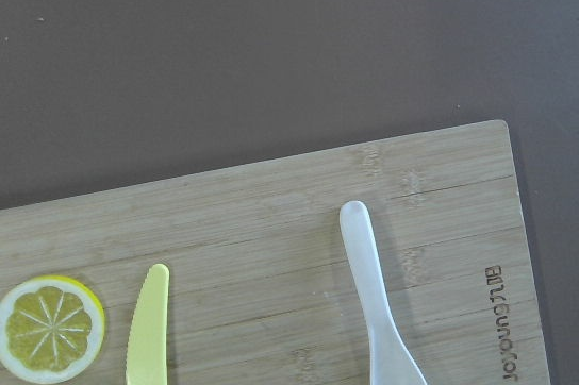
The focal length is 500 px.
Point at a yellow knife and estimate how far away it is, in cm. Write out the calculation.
Position in the image: (145, 361)
Opposite edges: (132, 324), (166, 324)
Apparent span = 166 - 132 = 34 px
True span ≈ 1.9 cm
Distance from the camera = focal length · true span / apparent span = 500 · 1.9 / 34 = 27.9 cm
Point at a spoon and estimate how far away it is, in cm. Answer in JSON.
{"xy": [394, 366], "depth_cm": 27.9}
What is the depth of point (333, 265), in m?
0.285
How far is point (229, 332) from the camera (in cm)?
27.9
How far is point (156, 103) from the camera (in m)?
0.290
